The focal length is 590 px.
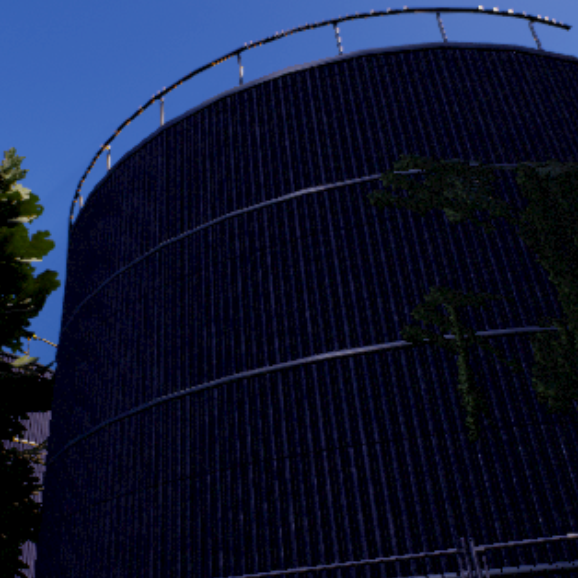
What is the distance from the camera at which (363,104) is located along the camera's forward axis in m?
11.0

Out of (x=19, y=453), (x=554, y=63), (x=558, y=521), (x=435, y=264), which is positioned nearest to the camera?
(x=558, y=521)

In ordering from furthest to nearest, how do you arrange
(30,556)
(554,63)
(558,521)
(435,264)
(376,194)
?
(30,556)
(554,63)
(376,194)
(435,264)
(558,521)

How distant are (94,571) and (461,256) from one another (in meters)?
7.65

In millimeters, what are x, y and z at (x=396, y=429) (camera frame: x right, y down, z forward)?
(1468, 1922, 7985)

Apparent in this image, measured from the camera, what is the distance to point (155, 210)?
11.8 metres

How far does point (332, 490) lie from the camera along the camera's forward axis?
307 inches

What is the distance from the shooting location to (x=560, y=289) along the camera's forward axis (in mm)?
8765

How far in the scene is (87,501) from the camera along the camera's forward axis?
1010 cm

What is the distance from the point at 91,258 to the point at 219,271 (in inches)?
176

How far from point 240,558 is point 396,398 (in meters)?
3.04

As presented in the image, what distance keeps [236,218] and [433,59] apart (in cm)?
490

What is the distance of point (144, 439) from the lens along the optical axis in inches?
378

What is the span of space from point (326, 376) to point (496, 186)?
435cm

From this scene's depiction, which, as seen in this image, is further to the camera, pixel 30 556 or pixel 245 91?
pixel 30 556

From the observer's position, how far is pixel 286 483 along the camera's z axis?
805 centimetres

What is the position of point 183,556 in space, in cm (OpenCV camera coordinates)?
(-151, 382, 826)

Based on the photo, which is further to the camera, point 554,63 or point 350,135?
point 554,63

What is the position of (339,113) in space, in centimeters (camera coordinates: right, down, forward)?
(93, -323, 1097)

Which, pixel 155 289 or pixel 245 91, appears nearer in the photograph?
pixel 155 289

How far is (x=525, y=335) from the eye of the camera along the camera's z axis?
8486 mm

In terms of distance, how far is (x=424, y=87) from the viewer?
11.1 meters

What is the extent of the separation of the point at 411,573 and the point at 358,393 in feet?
7.88
